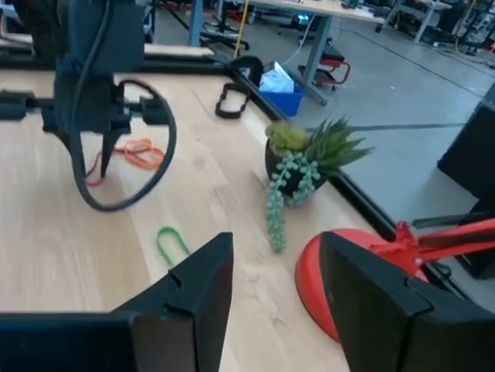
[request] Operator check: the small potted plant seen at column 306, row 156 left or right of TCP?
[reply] Right
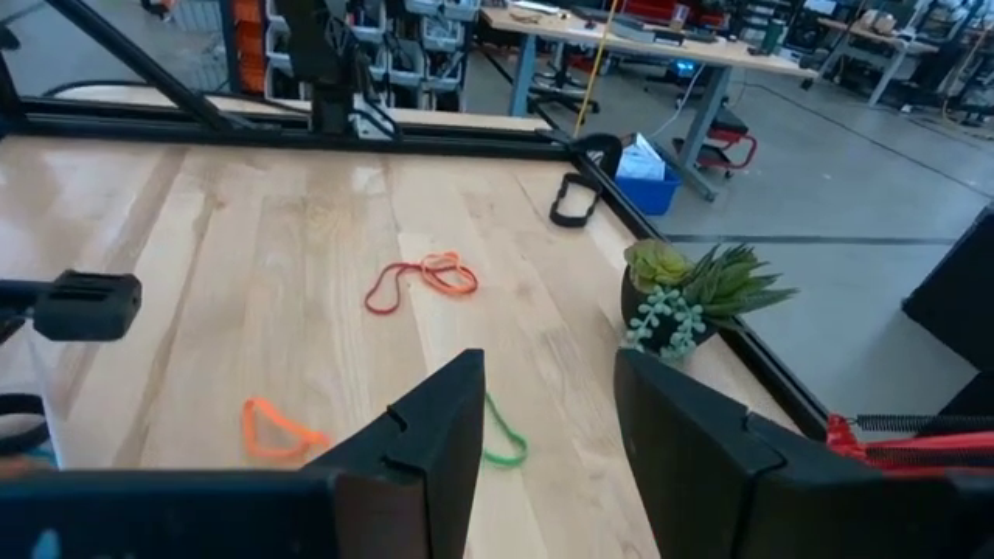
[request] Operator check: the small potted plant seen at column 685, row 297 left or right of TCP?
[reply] Right
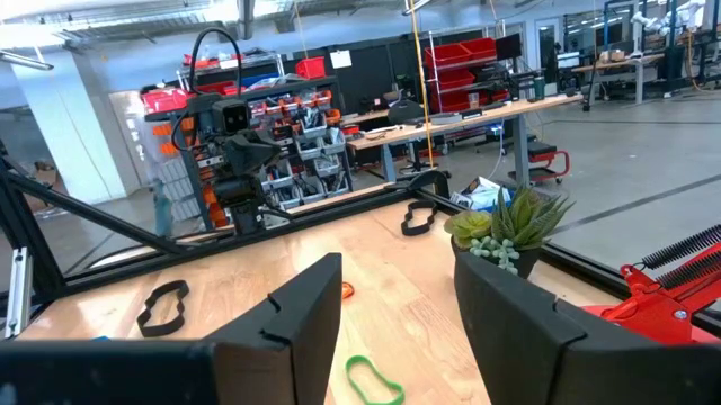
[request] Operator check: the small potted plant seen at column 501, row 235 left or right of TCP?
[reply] Right
